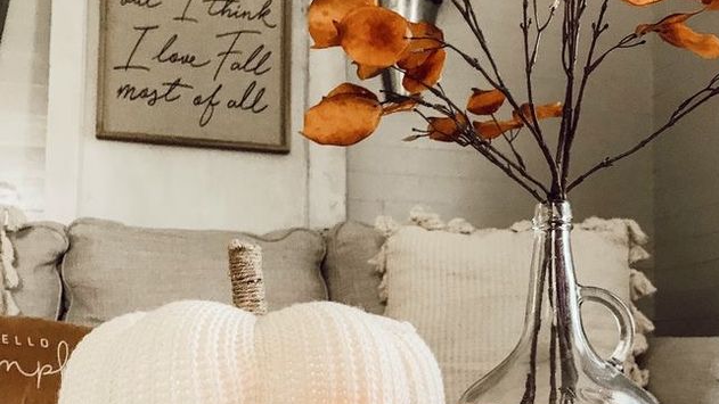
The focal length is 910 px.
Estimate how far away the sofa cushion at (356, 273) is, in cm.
222.1
